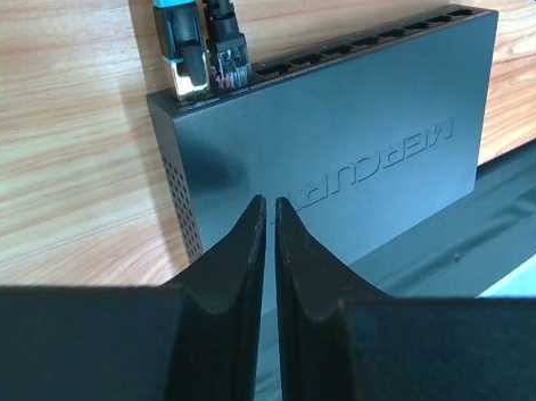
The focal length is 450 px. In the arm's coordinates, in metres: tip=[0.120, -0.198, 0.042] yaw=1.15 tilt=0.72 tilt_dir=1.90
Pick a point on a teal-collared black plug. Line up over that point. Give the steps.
Teal-collared black plug: at (175, 7)
Where the gripper would land: (251, 193)
Gap right in the image ≈ -0.020 m
Gap up in the image ≈ 0.064 m
Image right, in the arm's axes = (cos(yaw), sin(yaw)) = (cos(1.15), sin(1.15)) = (0.408, 0.913)
Image up, in the arm's axes = (-sin(yaw), cos(yaw)) = (-0.913, 0.408)
Move = gap right × image right + gap up × image up = -0.020 × (0.408, 0.913) + 0.064 × (-0.913, 0.408) = (-0.067, 0.008) m
Goal = tip + move = (0.120, -0.198) + (-0.067, 0.008) = (0.053, -0.190) m
Distance to move = √((-0.067)² + 0.008²) = 0.067 m
Lined up before moving (within 0.02 m)? 0.067 ≥ 0.02, so no
